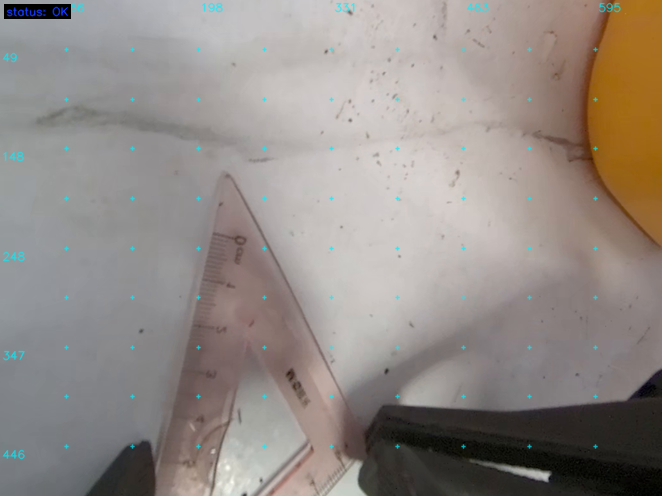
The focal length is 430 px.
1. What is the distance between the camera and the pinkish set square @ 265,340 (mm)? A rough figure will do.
approx. 111 mm
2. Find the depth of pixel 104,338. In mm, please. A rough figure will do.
approx. 87 mm
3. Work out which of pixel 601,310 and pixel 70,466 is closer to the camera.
pixel 70,466
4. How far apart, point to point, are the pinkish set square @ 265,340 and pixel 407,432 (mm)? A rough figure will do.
approx. 52 mm
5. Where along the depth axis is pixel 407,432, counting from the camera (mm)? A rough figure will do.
approx. 131 mm
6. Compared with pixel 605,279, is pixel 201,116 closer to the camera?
yes
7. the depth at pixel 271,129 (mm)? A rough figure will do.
approx. 102 mm
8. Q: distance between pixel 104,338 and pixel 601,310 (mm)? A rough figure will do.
approx. 205 mm
